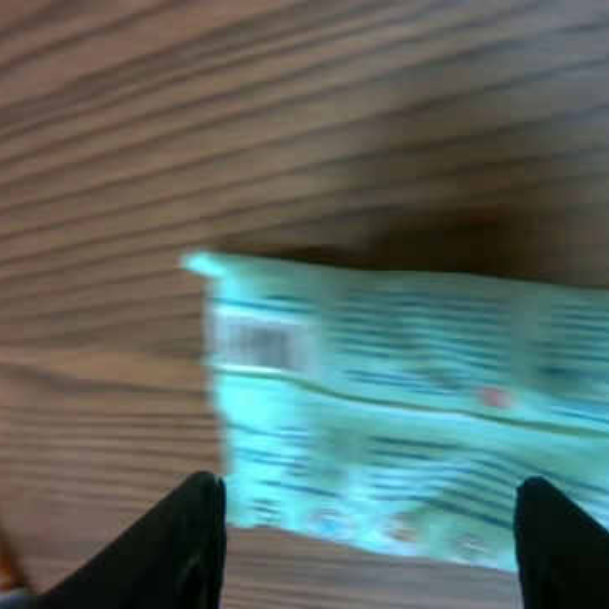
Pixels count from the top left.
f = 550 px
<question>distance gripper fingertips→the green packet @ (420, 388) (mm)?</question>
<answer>41mm.</answer>
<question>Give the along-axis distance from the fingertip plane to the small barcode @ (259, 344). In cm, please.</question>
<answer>5.0cm.</answer>
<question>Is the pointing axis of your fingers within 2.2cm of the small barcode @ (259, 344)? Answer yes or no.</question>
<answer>No.</answer>
